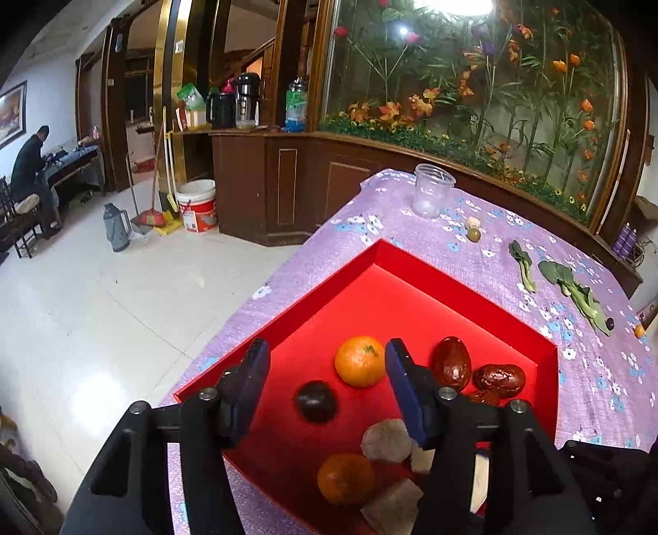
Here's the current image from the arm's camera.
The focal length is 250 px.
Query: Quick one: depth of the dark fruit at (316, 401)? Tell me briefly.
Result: Roughly 5.3 inches from the viewpoint.
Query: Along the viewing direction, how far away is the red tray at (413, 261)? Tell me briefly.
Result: About 9.6 inches.
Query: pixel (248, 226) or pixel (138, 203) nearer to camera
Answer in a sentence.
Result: Pixel (248, 226) is nearer.
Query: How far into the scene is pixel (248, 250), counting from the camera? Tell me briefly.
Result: Estimated at 61.6 inches.
